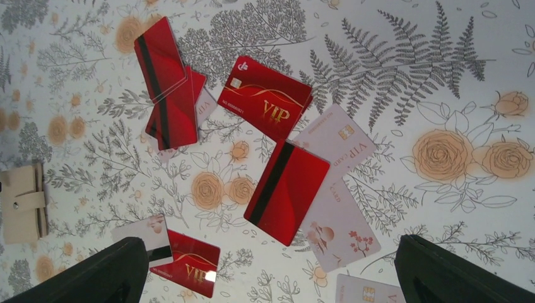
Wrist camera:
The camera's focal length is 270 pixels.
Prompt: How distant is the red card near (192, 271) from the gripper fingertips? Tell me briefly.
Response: About 227 mm straight-line.

